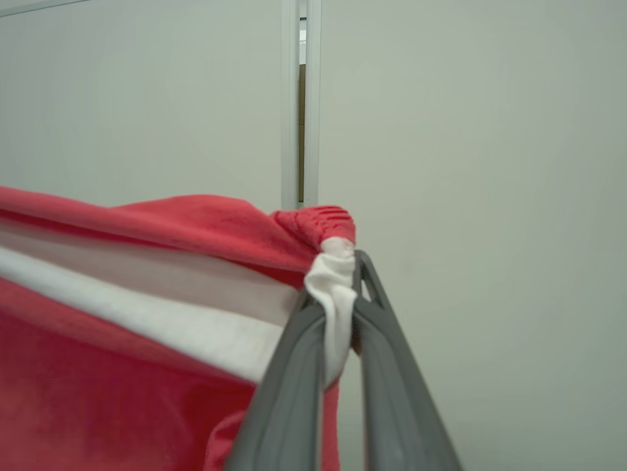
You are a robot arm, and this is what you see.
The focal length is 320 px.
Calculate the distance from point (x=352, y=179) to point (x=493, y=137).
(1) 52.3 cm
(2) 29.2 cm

2

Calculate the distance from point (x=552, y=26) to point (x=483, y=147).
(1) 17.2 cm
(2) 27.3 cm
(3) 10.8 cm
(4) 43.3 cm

2

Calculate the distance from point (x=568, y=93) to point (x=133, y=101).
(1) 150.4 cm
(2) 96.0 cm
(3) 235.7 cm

2

